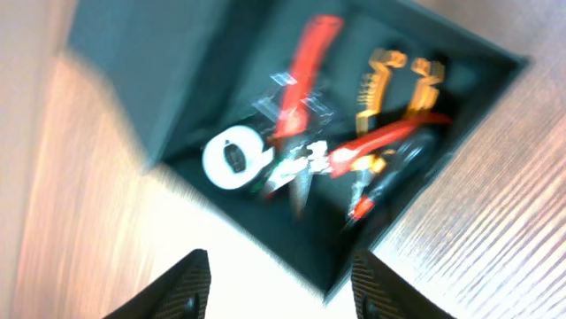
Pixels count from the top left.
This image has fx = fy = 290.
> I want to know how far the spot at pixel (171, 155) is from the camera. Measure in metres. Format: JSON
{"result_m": 0.259}
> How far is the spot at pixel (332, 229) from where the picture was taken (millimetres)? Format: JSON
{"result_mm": 277}
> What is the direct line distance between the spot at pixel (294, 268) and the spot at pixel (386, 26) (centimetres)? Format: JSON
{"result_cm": 20.4}
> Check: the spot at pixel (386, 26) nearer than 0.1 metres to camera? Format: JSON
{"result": false}
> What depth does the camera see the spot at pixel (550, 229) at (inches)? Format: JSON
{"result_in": 8.8}
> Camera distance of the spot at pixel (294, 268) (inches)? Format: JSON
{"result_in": 8.5}
